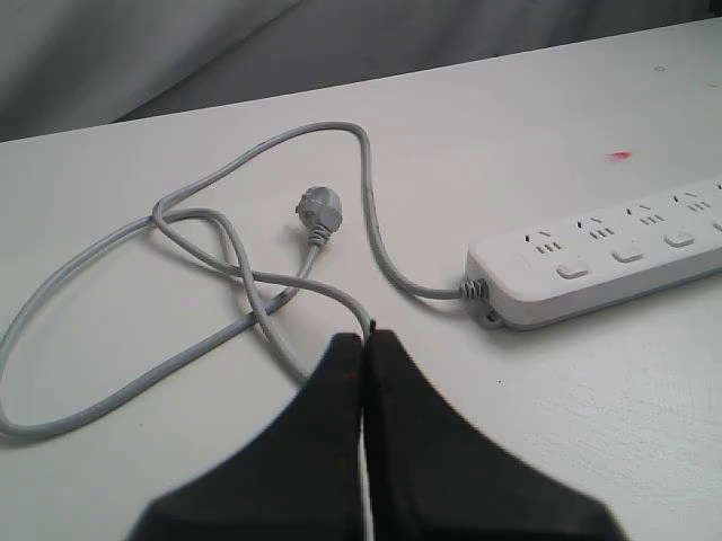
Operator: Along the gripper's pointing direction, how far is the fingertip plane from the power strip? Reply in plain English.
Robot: I'd say 22.0 centimeters.
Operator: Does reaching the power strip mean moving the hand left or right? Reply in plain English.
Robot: Right, I think.
